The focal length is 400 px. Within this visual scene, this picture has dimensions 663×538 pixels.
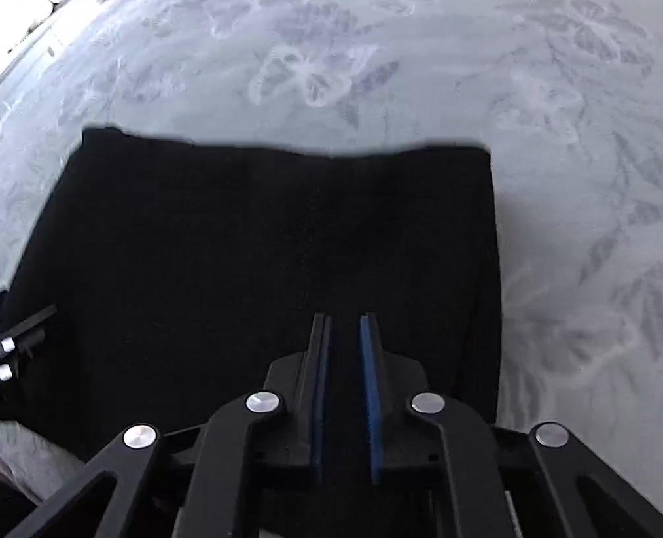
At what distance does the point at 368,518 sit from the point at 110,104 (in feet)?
1.57

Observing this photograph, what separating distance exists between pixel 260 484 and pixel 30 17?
2.18 meters

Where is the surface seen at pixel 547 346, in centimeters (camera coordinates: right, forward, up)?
(10.2, 17.0, -4.0)

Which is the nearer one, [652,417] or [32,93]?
[652,417]

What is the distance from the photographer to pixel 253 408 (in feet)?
0.25

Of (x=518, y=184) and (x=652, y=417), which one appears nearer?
(x=652, y=417)

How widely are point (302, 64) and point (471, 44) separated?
0.15 meters

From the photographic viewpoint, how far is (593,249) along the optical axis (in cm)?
18.3

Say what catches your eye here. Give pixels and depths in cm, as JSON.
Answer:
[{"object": "pants", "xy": [249, 253], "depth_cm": 19.0}]

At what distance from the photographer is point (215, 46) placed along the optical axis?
39.6 centimetres

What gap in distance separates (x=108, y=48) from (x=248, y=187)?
0.56m

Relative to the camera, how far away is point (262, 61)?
0.35 metres

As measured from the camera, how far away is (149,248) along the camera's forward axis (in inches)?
8.03

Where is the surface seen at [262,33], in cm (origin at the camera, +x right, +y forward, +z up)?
(-7.8, 38.2, 25.6)

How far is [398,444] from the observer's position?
2.82 inches

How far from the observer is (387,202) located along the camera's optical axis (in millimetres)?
173

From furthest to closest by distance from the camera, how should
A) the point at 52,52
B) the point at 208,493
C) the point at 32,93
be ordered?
the point at 52,52 → the point at 32,93 → the point at 208,493

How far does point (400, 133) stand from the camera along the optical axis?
0.841ft
